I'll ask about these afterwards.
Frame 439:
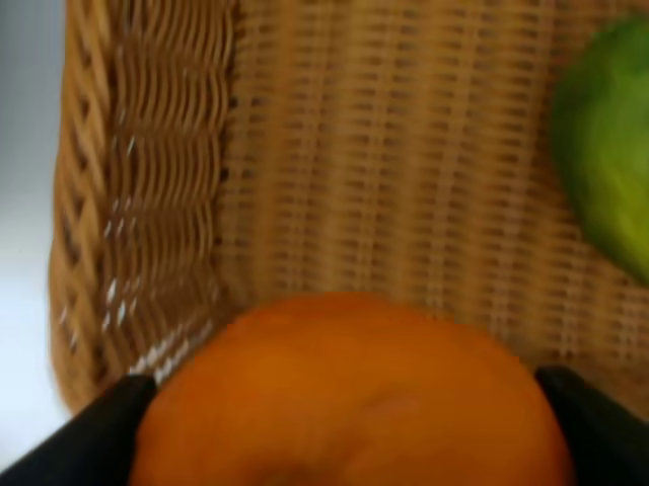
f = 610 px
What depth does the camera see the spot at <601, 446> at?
Around 9.9 centimeters
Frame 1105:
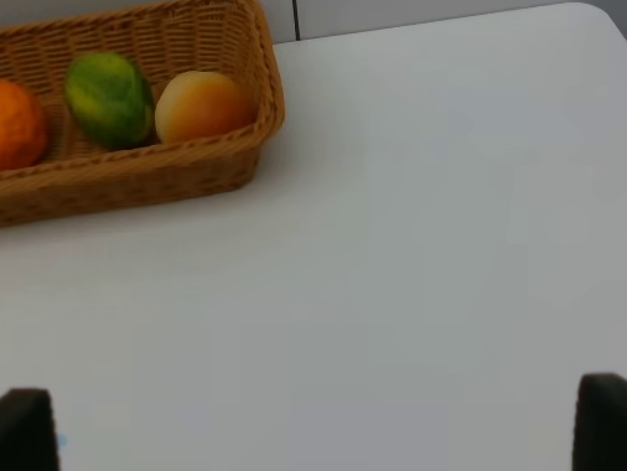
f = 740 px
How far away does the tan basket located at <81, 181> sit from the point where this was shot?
Around 49.1 centimeters
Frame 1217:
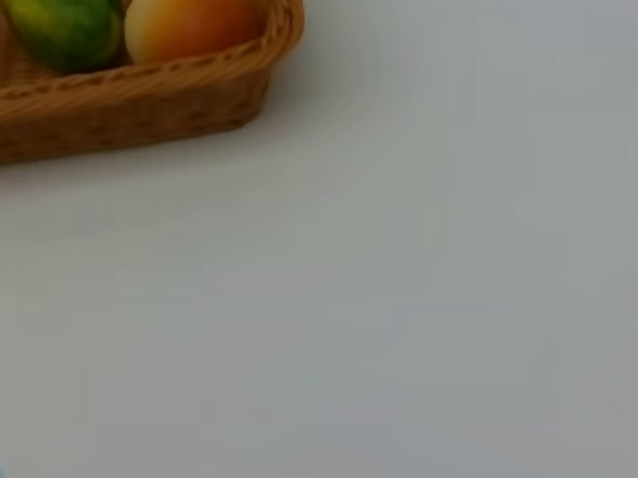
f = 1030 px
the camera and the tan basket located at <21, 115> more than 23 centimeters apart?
Yes
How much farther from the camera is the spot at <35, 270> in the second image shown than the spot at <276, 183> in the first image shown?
30.4 centimeters
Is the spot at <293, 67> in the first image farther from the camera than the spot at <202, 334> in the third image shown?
No
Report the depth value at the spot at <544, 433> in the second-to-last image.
Around 40.8 centimeters
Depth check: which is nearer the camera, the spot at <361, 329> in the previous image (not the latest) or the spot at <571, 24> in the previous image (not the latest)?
The spot at <361, 329> in the previous image (not the latest)
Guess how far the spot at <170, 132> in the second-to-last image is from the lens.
Around 51.5 centimeters
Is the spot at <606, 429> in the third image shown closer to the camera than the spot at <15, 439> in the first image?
No
